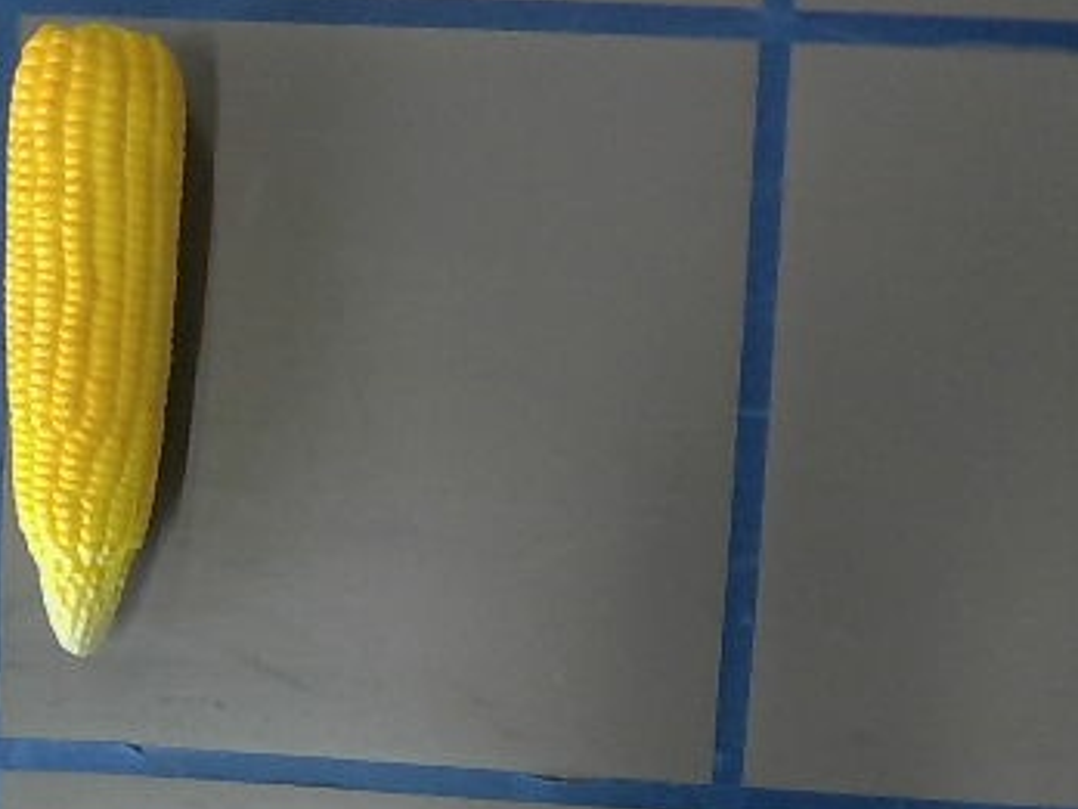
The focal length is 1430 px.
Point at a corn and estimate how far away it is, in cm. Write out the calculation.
Position in the image: (97, 94)
Endpoints: (69, 649), (102, 27)
Span in pixels = √((102 - 69)² + (649 - 27)²) = 623 px
True span ≈ 18.1 cm
Distance from the camera = focal length · true span / span in pixels = 1430 · 18.1 / 623 = 41.5 cm
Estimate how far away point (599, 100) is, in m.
0.44
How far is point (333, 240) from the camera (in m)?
0.45
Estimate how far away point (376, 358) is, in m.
0.45
